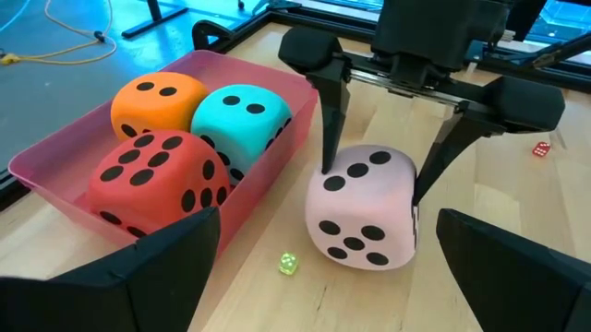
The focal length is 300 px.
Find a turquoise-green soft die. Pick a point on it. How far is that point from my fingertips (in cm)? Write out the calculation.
Where the fingertips would meet: pixel (325, 221), depth ≈ 11.0 cm
Turquoise-green soft die: pixel (243, 114), depth ≈ 27.4 cm
Ahead = object depth - fingertip depth = 27.4 - 11.0 = 16.4 cm
Right of the fingertips ≈ -6.0 cm
Down from the fingertips ≈ -6.9 cm
Total distance = sqrt(ahead^2 + right^2 + down^2) = sqrt(16.4^2 + (-6.0)^2 + (-6.9)^2) = 18.8 cm
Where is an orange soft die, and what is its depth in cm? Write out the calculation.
Position in the image: (157, 101)
Edge pixels: (111, 110), (205, 96)
Size in the image = sqrt((205 - 111)^2 + (110 - 96)^2) = 95 px
Physical size ≈ 8.8 cm
Distance from the camera = focal length * physical size / size in the image = 300 * 8.8 / 95 = 27.8 cm
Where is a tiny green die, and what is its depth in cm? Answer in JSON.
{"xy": [288, 264], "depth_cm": 26.3}
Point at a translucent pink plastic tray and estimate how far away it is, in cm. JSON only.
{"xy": [54, 166], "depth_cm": 29.1}
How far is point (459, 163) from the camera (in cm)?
35.9
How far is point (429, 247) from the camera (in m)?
0.28
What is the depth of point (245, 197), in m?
0.27
